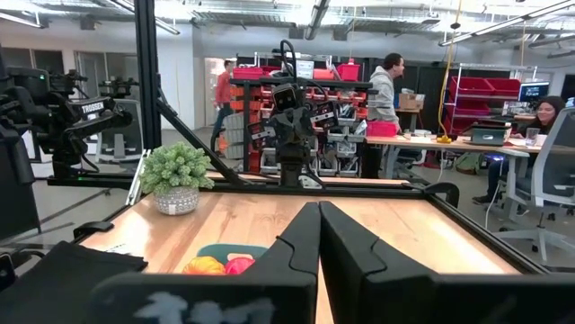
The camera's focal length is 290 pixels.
Give an estimate of the distance between the spot at pixel [226, 207] and the spot at pixel [197, 232]. I need it in cm. 13.1
Could you estimate how far the spot at pixel [434, 167] is from the camera in cm? 343.8
closer to camera: the spot at pixel [211, 64] or the spot at pixel [197, 232]? spot at pixel [197, 232]
Depth-wise, how much farther is the spot at pixel [156, 85] than the spot at pixel [23, 306] in cm? 37.6
I'd like the distance from the camera to the spot at pixel [226, 207]. I need it in cm. 66.0
the camera and the spot at pixel [7, 77] less than 90 centimeters apart? Reply YES or NO. YES
how far the spot at pixel [211, 64] from the spot at pixel [7, 77]
I need it in cm. 472.3
How far is the spot at pixel [434, 167] to the spot at pixel [23, 306] in cm? 372.3
